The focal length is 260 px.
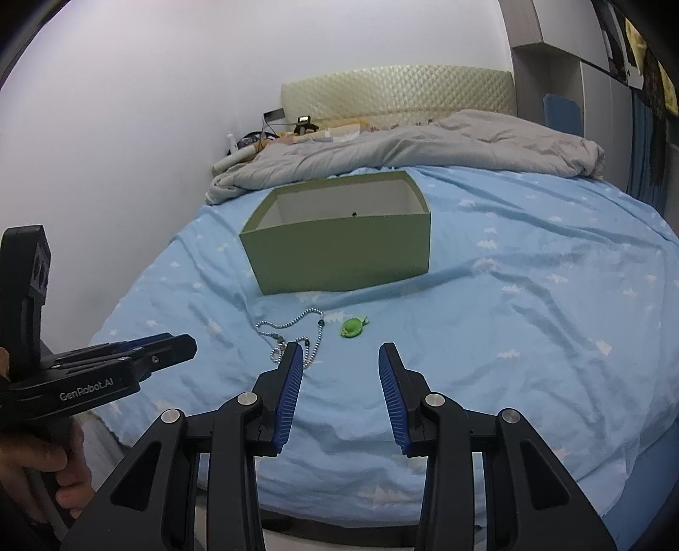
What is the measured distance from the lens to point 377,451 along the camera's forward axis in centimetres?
18.0

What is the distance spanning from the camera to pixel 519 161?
25.27 inches

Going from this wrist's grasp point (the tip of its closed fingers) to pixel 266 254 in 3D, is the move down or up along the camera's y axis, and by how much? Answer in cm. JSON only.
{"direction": "up", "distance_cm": 7.2}

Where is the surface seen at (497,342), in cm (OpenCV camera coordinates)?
(17.2, 6.4, 23.8)

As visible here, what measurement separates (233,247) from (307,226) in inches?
11.48

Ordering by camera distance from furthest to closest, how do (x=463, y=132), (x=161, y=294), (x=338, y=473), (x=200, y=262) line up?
1. (x=463, y=132)
2. (x=200, y=262)
3. (x=161, y=294)
4. (x=338, y=473)

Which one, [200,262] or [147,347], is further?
[200,262]

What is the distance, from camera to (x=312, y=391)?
0.773 feet

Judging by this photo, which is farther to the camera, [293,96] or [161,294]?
[293,96]

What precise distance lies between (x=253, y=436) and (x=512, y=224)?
524mm

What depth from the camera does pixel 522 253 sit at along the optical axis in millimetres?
330

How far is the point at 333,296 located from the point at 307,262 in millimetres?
56

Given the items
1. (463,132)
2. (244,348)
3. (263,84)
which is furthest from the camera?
(263,84)

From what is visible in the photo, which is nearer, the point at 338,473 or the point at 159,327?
the point at 338,473

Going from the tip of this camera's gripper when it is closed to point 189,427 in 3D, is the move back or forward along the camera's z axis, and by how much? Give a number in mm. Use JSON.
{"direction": "back", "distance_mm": 66}

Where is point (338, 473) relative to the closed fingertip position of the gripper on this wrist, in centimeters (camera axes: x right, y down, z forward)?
(-0.1, 12.2, 4.5)

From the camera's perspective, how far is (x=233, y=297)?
38.5 centimetres

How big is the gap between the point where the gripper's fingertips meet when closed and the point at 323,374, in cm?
13.6

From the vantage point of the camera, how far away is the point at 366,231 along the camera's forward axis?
0.301 metres

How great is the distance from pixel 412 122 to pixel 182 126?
1508 millimetres

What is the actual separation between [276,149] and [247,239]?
1070mm

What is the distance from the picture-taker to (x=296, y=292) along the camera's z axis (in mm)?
365

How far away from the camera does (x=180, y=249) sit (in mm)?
599

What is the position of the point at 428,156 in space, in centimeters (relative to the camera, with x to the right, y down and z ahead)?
(28.6, -39.7, 71.6)

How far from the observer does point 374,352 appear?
26.4 centimetres

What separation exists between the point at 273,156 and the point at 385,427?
1.102 m

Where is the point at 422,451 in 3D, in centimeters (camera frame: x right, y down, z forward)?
(2.5, 5.1, 6.3)
